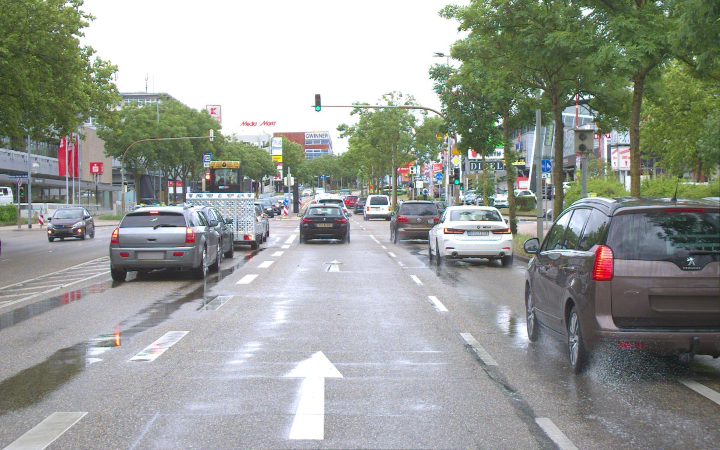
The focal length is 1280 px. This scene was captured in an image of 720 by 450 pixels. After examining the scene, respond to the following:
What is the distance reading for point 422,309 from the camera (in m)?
18.5

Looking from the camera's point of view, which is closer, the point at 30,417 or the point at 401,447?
the point at 401,447

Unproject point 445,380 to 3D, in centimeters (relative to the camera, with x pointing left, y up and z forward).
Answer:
(-77, -140, 1133)

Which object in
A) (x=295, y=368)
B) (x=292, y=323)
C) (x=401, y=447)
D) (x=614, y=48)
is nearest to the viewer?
(x=401, y=447)

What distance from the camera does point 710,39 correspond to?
16.6 m

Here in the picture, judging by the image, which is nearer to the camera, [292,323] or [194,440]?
[194,440]

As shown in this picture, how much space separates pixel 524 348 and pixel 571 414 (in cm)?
413

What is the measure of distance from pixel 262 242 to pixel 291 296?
20497 mm

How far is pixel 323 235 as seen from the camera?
1836 inches

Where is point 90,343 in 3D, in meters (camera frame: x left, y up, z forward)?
(3.00, -1.37, 14.39)

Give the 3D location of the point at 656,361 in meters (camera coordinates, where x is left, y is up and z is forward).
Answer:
(-2.47, -1.16, 10.62)

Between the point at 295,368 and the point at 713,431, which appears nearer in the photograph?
the point at 713,431

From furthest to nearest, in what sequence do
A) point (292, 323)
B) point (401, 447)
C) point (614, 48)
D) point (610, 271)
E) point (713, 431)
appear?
point (614, 48)
point (292, 323)
point (610, 271)
point (713, 431)
point (401, 447)

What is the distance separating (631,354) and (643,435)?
5.64 feet

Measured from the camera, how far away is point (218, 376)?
1145cm

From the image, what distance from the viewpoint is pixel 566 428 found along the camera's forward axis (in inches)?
353

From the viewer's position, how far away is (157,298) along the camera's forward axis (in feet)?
68.1

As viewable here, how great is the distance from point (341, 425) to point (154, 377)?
2.86 metres

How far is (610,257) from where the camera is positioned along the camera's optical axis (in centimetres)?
1093

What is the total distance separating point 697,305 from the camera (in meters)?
10.6

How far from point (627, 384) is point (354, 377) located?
8.04ft

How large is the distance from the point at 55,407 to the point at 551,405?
381 cm

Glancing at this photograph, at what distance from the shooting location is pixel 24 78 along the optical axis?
142 feet
